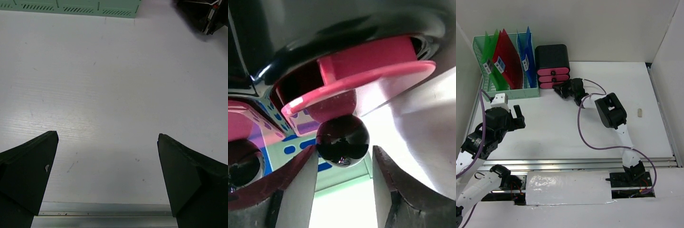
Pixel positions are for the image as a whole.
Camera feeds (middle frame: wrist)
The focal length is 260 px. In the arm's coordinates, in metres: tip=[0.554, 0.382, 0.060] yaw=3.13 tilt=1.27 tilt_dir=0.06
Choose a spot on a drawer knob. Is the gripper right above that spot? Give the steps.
Drawer knob: at (343, 141)
Spot straight below the gripper: (399, 137)
Offset right in the picture ≈ 0.002 m
Offset up in the picture ≈ 0.016 m
Picture right, in the arm's axes = (cos(yaw), sin(yaw)) = (cos(3.13), sin(3.13)) = (-1.000, 0.012)
Picture up, in the arm's axes = (-sin(yaw), cos(yaw)) = (-0.012, -1.000)
Move = offset right · picture right + offset up · picture up = 0.002 · (-1.000, 0.012) + 0.016 · (-0.012, -1.000) = (-0.002, -0.016) m
Target = tip + move = (0.554, 0.382) + (-0.002, -0.016) = (0.552, 0.366) m
Length of the move = √((-0.002)² + (-0.016)²) = 0.016 m
Lined up (within 0.02 m)? 0.016 < 0.02, so yes
